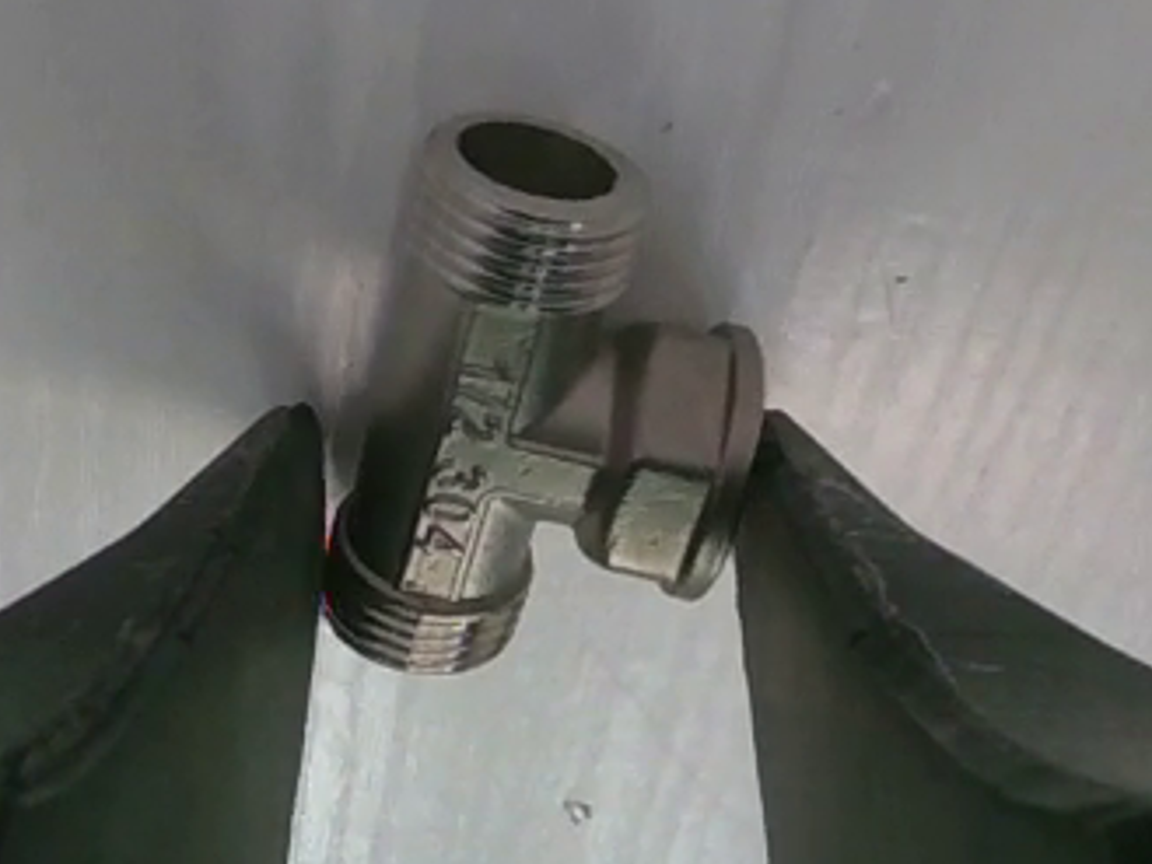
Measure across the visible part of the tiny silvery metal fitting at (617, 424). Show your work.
True span ~ 3.4 cm
Opposite edges: (373, 375), (751, 452)
Span in pixels = sqrt((751 - 373)**2 + (452 - 375)**2) = 386 px
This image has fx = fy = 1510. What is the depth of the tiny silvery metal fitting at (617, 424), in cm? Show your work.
Distance = focal length * true span / span in pixels = 1510 * 3.4 / 386 = 13.3 cm
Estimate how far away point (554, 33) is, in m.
0.131
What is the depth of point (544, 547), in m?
0.161
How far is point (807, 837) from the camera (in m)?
0.104
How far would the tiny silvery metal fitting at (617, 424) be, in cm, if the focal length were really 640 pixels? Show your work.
Distance = focal length * true span / span in pixels = 640 * 3.4 / 386 = 5.6 cm
